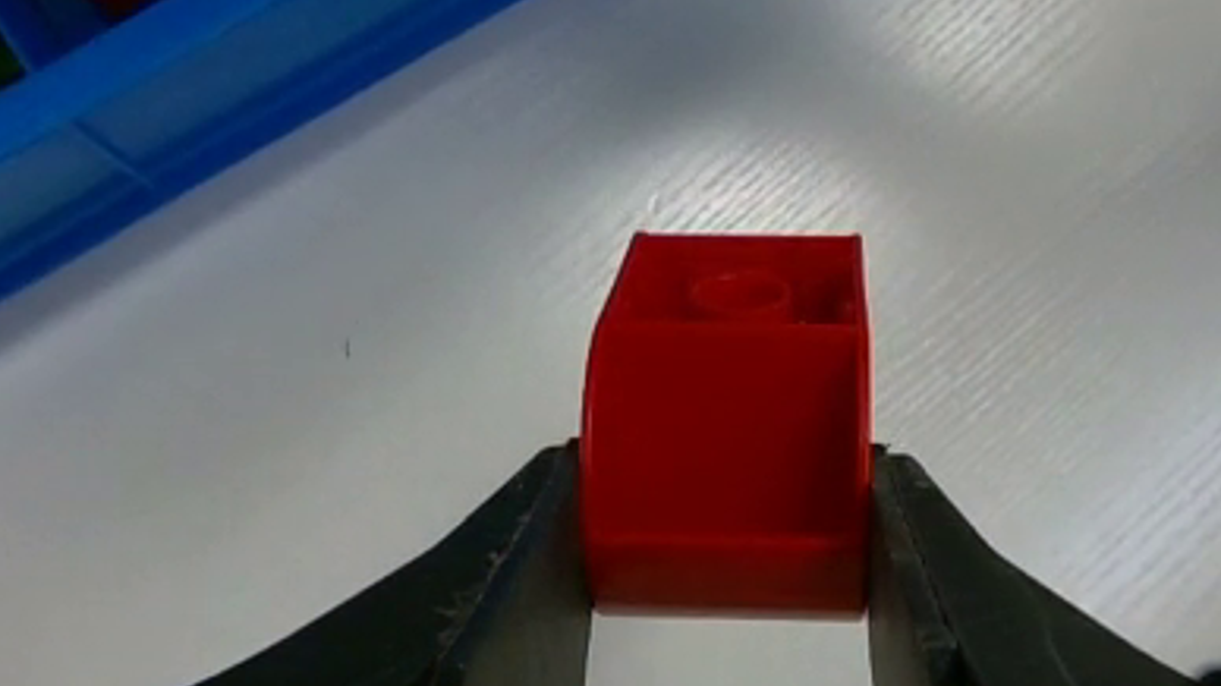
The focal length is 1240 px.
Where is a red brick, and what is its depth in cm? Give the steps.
Location: (728, 404)
Edges: (580, 424), (870, 424)
Size in the image = 870 − 580 = 290 px
Physical size ≈ 3.2 cm
Distance from the camera = focal length × physical size ÷ size in the image = 1240 × 3.2 ÷ 290 = 13.7 cm
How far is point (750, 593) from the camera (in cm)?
13.9
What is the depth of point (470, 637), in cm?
8.9
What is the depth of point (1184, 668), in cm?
33.8
